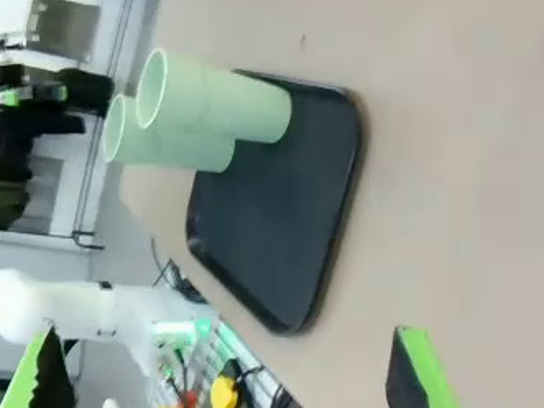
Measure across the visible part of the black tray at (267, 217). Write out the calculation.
True size ~ 25.9 cm
Edges: (241, 301), (302, 83)
Size in pixels = sqrt((302 - 241)**2 + (301 - 83)**2) = 226 px
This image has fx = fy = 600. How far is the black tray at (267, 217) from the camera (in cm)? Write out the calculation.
Distance = focal length * true size / size in pixels = 600 * 25.9 / 226 = 68.8 cm
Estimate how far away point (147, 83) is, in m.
0.66
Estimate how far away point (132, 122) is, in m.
0.70
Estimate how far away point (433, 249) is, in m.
0.45
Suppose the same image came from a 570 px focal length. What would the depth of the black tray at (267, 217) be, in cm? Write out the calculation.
Distance = focal length * true size / size in pixels = 570 * 25.9 / 226 = 65.3 cm
